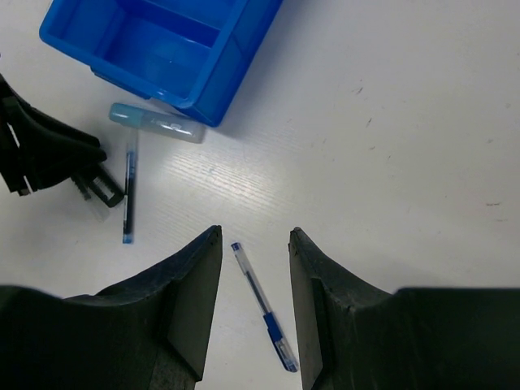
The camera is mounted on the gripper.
- How far left or right should I steer the arm to line up with the blue tray at pixel (183, 53)?
A. 4 in to the left B. 4 in to the right
- A
- Is the blue pen at pixel (280, 344) positioned less than 5 in from the arm's fingertips?
A. No B. Yes
- A
- From where this photo was taken, how far away is the blue tray at pixel (183, 53)?
A. 15 in B. 11 in
- A
